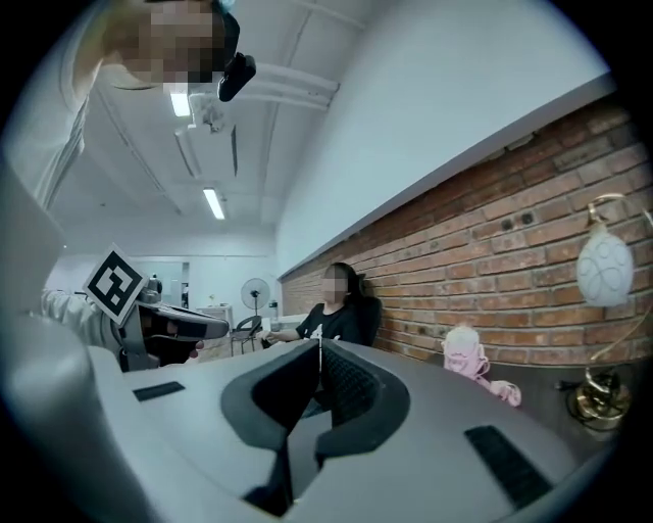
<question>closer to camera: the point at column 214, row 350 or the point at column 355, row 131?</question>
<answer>the point at column 355, row 131</answer>
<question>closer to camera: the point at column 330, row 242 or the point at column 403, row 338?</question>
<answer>the point at column 403, row 338</answer>
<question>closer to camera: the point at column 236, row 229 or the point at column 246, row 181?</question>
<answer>the point at column 246, row 181</answer>
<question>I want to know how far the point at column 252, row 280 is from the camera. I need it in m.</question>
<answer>3.46m</answer>
